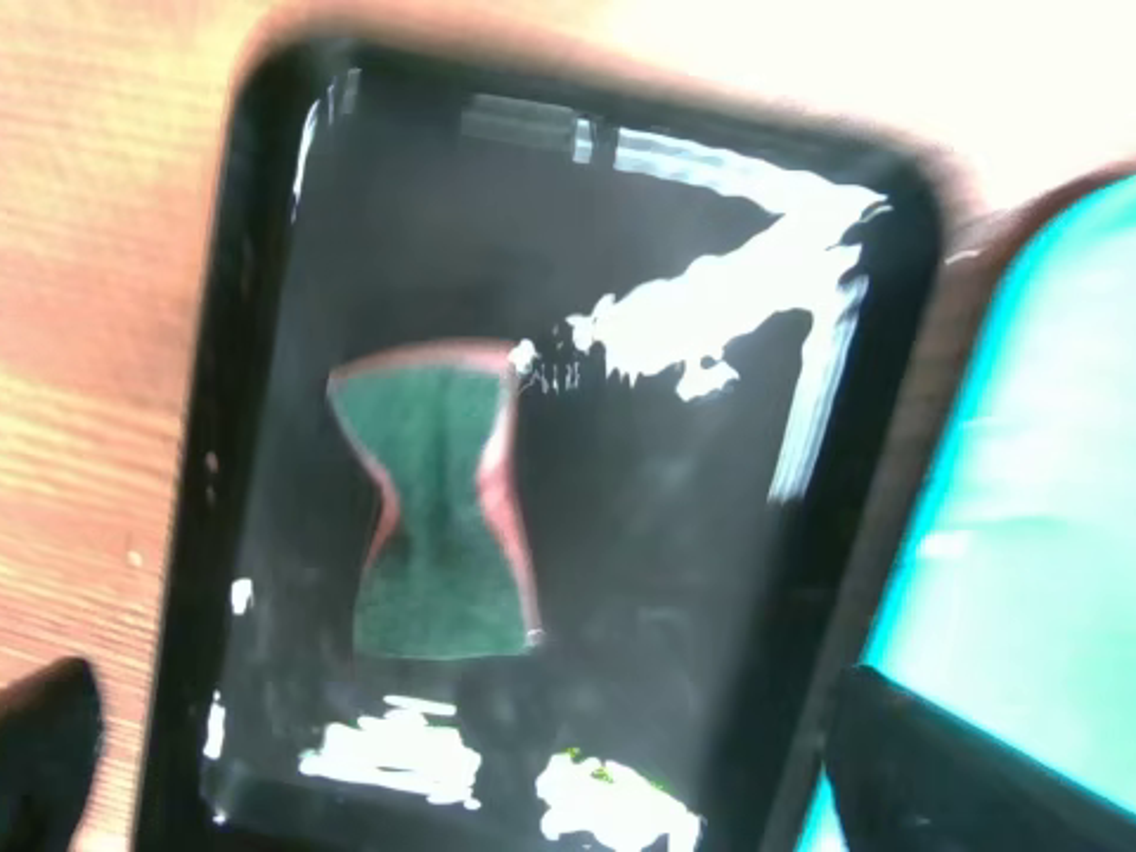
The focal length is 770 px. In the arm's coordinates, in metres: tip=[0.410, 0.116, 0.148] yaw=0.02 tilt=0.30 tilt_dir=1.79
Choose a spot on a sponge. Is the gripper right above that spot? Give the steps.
Sponge: at (422, 398)
Spot straight below the gripper: (488, 480)
Offset right in the picture ≈ -0.018 m
Offset up in the picture ≈ 0.023 m
Picture right, in the arm's axes = (cos(yaw), sin(yaw)) = (cos(0.02), sin(0.02)) = (1.000, 0.020)
Picture up, in the arm's axes = (-sin(yaw), cos(yaw)) = (-0.020, 1.000)
Move = offset right · picture right + offset up · picture up = -0.018 · (1.000, 0.020) + 0.023 · (-0.020, 1.000) = (-0.018, 0.023) m
Goal = tip + move = (0.410, 0.116) + (-0.018, 0.023) = (0.392, 0.139) m
Distance to move = √((-0.018)² + 0.023²) = 0.029 m
Lined up (within 0.02 m)? 0.029 ≥ 0.02, so no
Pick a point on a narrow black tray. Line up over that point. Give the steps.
Narrow black tray: at (457, 197)
Spot straight below the gripper: (488, 480)
Offset right in the picture ≈ -0.011 m
Offset up in the picture ≈ 0.080 m
Picture right, in the arm's axes = (cos(yaw), sin(yaw)) = (cos(0.02), sin(0.02)) = (1.000, 0.020)
Picture up, in the arm's axes = (-sin(yaw), cos(yaw)) = (-0.020, 1.000)
Move = offset right · picture right + offset up · picture up = -0.011 · (1.000, 0.020) + 0.080 · (-0.020, 1.000) = (-0.013, 0.080) m
Goal = tip + move = (0.410, 0.116) + (-0.013, 0.080) = (0.397, 0.196) m
Distance to move = √((-0.013)² + 0.080²) = 0.081 m
Lined up before moving (within 0.02 m)? 0.081 ≥ 0.02, so no
